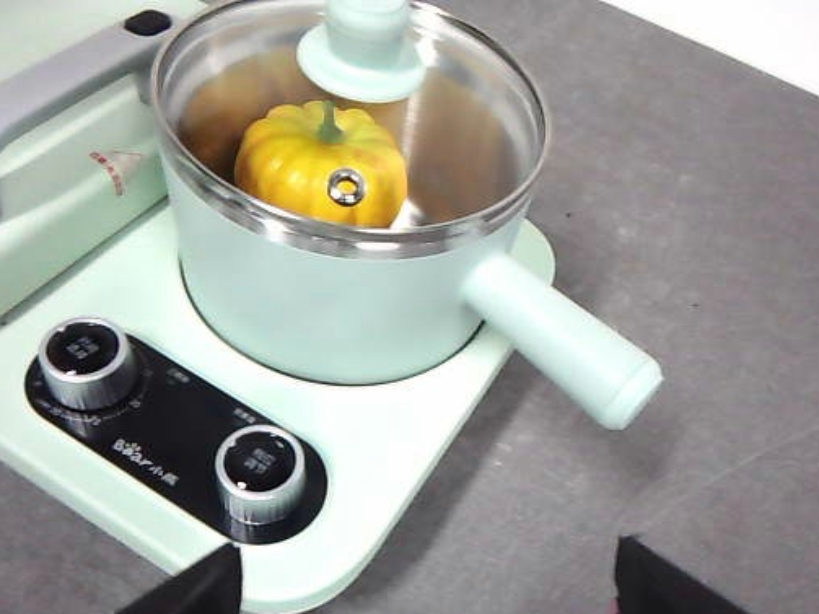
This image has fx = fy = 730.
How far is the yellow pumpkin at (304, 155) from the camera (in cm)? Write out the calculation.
Physical size ≈ 7.7 cm
Edge pixels: (241, 141), (406, 180)
Apparent size = √((406 − 241)² + (180 − 141)²) = 170 px
Depth = focal length × physical size ÷ apparent size = 730 × 7.7 ÷ 170 = 33.1 cm
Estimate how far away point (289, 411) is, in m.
0.313
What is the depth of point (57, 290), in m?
0.328
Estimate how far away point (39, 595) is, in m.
0.307
